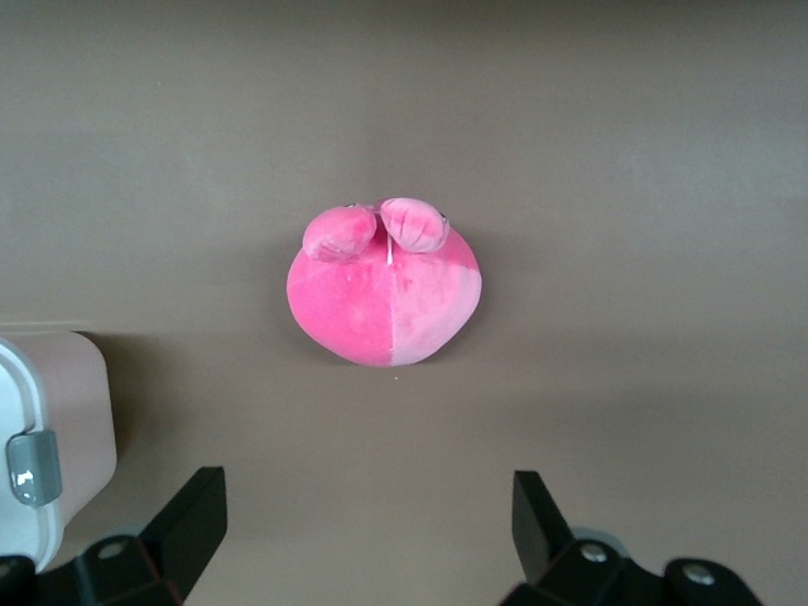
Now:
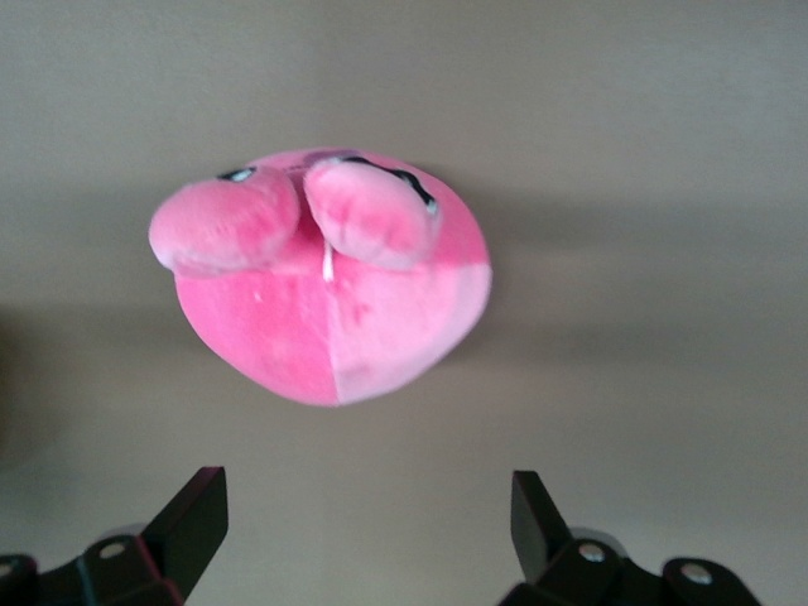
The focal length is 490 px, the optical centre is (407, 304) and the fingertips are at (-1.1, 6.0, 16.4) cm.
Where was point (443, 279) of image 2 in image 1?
[452, 270]
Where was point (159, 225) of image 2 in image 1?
[314, 227]
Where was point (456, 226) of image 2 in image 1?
[457, 244]
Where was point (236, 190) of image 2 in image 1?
[352, 209]
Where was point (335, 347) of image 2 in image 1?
[393, 304]
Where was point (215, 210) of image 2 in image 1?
[343, 217]
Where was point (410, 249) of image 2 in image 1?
[435, 235]
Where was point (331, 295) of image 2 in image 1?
[392, 272]
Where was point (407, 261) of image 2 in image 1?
[433, 243]
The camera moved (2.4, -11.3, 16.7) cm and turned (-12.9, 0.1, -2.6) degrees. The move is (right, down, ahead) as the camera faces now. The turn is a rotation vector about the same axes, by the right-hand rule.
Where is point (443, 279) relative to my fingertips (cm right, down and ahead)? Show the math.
Same point in image 1: (452, 270)
Lens distortion: small
With the camera's turn undone = (452, 270) rotated by (12.9, -0.1, 2.6) degrees = (457, 158)
Disparity in y = 158 - 279 = -121 px
Pixels from centre = 158 - 304 = -146 px
Depth = (focal length * move down - pixels from centre * move ahead) / disparity = (490 * (-11.3) - (-146) * 16.7) / (-121) = (-5537 - (-2438.2)) / (-121) = -3098.8 / (-121) = 25.6 cm
Right of the camera = (x - centre x) * depth / focal length = (443 - 407) * 25.6 / 490 = 1.9 cm
Down from the camera = (y - centre y) * depth / focal length = (279 - 304) * 25.6 / 490 = -1.3 cm
From the fingertips = (right, down, depth) - fingertips = (1.9, -1.3, 25.6) - (-1.1, 6.0, 16.4) = (3.0, -7.3, 9.2) cm
If I closed now, would that point be between the fingertips? no
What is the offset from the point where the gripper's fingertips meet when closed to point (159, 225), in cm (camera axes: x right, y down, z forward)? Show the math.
Same point in image 1: (314, 227)
Lens distortion: small
With the camera's turn undone = (314, 227) rotated by (12.9, -0.1, 2.6) degrees = (313, 103)
Disparity in x = 313 - 159 = 154 px
Pixels from centre = 313 - 407 = -94 px
Depth = (focal length * move right - pixels from centre * move ahead) / disparity = (490 * 2.4 - (-94) * 16.7) / 154 = (1176 - (-1569.8)) / 154 = 2745.8 / 154 = 17.8 cm
Right of the camera = (x - centre x) * depth / focal length = (159 - 407) * 17.8 / 490 = -9.0 cm
Down from the camera = (y - centre y) * depth / focal length = (225 - 304) * 17.8 / 490 = -2.9 cm
From the fingertips = (right, down, depth) - fingertips = (-9.0, -2.9, 17.8) - (-1.1, 6.0, 16.4) = (-7.9, -8.9, 1.4) cm
If I closed now, would that point be between the fingertips? no
